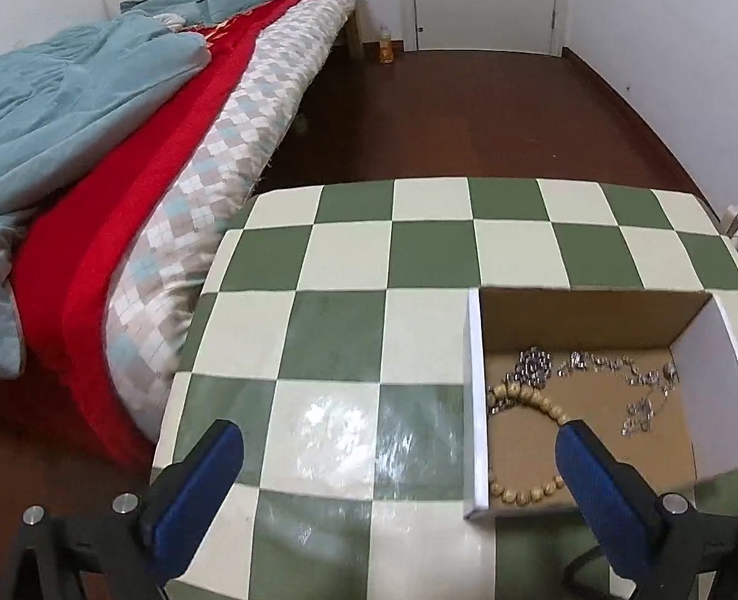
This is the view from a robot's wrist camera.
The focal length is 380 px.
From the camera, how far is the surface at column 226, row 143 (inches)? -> 18.7
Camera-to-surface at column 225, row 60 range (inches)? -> 25.2
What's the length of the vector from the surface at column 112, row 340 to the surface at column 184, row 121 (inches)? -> 14.0
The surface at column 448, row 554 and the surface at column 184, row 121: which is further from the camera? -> surface at column 184, row 121
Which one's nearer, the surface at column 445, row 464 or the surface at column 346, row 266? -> surface at column 445, row 464
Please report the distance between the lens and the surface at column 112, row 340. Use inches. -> 11.4
